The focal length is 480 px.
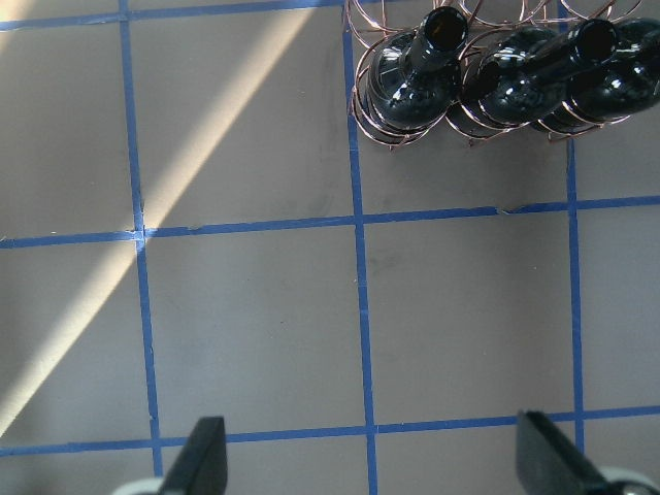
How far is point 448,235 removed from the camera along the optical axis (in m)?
0.531

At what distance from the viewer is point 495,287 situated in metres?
0.534

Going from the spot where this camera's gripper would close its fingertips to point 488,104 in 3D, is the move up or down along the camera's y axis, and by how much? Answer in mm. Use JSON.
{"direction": "up", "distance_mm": 172}

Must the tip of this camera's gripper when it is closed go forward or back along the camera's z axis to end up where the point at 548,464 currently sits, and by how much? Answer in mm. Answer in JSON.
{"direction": "back", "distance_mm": 36}

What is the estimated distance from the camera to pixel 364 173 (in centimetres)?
52.7

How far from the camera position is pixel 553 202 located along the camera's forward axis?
52.8cm

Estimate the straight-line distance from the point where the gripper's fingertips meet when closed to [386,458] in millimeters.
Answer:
430

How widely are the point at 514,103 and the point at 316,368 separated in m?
0.344

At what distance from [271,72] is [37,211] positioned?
304 millimetres

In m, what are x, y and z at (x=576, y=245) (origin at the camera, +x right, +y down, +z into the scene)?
(0.269, 0.002, 0.531)

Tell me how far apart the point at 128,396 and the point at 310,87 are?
1.329ft

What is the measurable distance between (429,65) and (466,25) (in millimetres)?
36

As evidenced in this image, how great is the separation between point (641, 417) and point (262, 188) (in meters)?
0.504

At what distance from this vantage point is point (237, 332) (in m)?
0.538

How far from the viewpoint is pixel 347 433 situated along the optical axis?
544 millimetres

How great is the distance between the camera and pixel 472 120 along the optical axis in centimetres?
42.6

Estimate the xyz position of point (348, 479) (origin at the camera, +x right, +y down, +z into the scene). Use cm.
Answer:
(1.4, 27.0, 54.7)

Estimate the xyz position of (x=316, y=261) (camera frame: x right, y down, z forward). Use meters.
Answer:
(-0.022, 0.019, 0.533)

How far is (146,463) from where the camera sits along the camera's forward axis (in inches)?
21.54

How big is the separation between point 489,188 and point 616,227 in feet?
0.488

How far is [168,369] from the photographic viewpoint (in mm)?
541

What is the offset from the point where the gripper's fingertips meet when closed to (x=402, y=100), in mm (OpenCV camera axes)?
(39, -168, 198)
